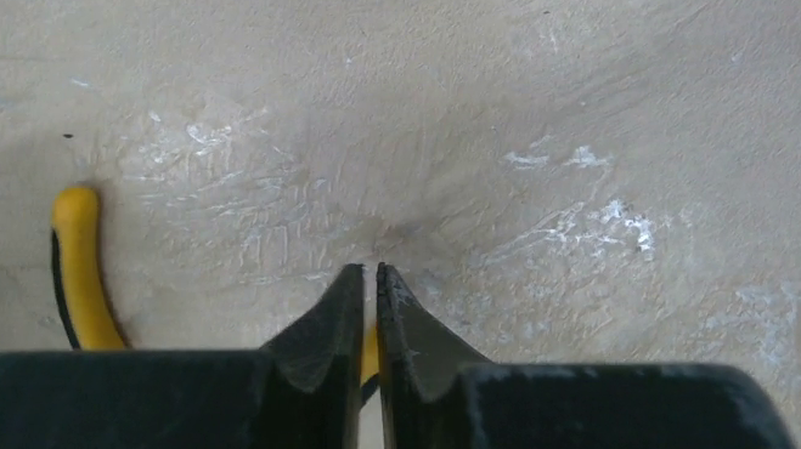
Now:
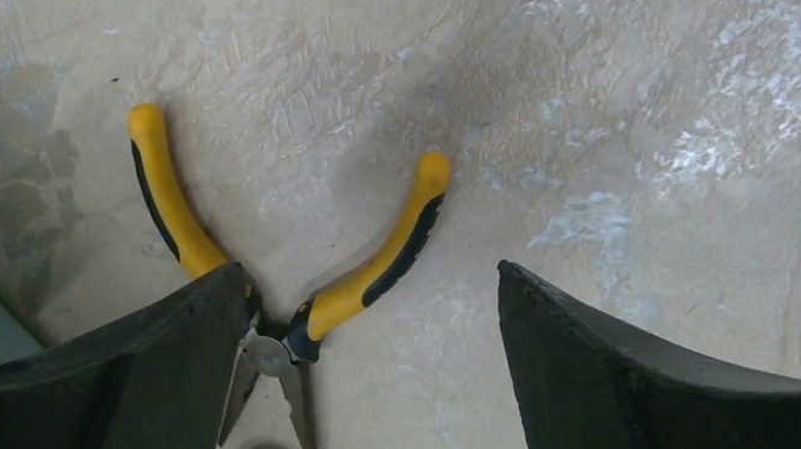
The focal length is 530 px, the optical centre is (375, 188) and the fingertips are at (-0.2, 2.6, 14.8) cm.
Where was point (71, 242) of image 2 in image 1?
out of view
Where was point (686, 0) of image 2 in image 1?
[691, 280]
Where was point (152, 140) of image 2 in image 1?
[80, 231]
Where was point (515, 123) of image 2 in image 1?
[496, 331]
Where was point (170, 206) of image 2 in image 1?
[83, 307]
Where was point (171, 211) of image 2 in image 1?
[83, 312]
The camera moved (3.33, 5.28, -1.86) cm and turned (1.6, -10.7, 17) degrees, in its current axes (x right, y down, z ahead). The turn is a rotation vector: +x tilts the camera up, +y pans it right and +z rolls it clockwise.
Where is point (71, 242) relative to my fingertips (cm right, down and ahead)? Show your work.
In image 1: out of view, so can't triangulate
Estimated depth ~ 22.1 cm
Right of the camera = (x - centre x) * depth / focal length = (71 - 375) * 22.1 / 530 = -12.7 cm
Down from the camera = (y - centre y) * depth / focal length = (242 - 188) * 22.1 / 530 = 2.3 cm
From the fingertips = (right, down, depth) - fingertips = (-12.7, 2.3, 22.1) - (-0.2, 2.6, 14.8) = (-12.5, -0.3, 7.3) cm
Between the fingers? no
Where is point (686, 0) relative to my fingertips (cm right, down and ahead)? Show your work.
In image 1: (691, 280)
Lens distortion: small
Without the rotation = (691, 280) rotated by (-1.6, 10.7, -17) degrees = (863, 183)
Parallax in y = 183 - 0 = 183 px
Pixels from centre = 183 - 188 = -5 px
Depth = (focal length * move down - pixels from centre * move ahead) / parallax = (530 * 5.28 - (-5) * (-1.86)) / 183 = (2798.4 - 9.3) / 183 = 2789.1 / 183 = 15.2 cm
Right of the camera = (x - centre x) * depth / focal length = (686 - 375) * 15.2 / 530 = 8.9 cm
Down from the camera = (y - centre y) * depth / focal length = (0 - 188) * 15.2 / 530 = -5.4 cm
From the fingertips = (right, down, depth) - fingertips = (8.9, -5.4, 15.2) - (-0.2, 2.6, 14.8) = (9.1, -8.0, 0.4) cm
Between the fingers? no
